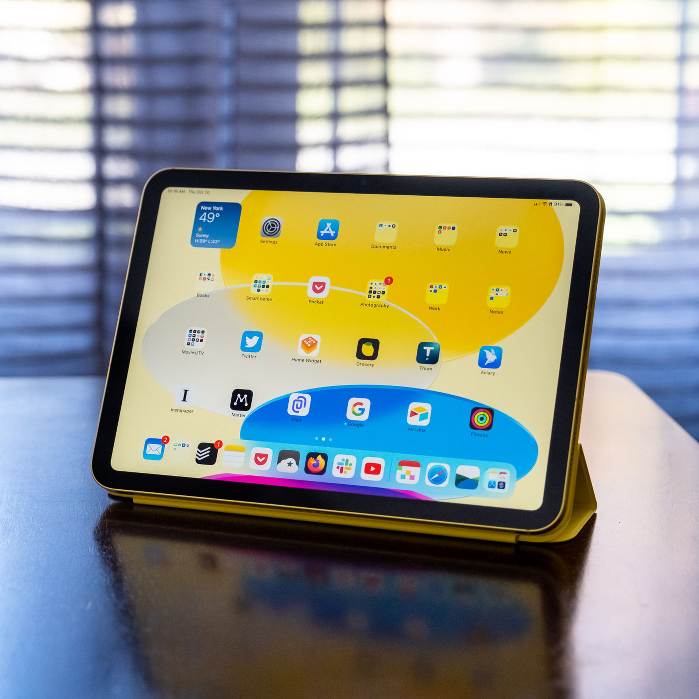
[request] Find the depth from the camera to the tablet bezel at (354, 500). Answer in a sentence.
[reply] I'd say 51.5 centimetres.
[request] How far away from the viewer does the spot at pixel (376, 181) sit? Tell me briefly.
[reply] Maybe 56.4 centimetres.
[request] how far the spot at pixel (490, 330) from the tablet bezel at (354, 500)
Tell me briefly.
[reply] Estimated: 10.8 centimetres.
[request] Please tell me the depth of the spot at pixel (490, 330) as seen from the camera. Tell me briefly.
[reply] Maybe 52.9 centimetres.
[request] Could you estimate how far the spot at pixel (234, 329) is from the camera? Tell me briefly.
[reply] Looks like 56.0 centimetres.
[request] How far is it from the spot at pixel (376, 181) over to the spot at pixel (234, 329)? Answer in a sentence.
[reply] I'd say 10.9 centimetres.
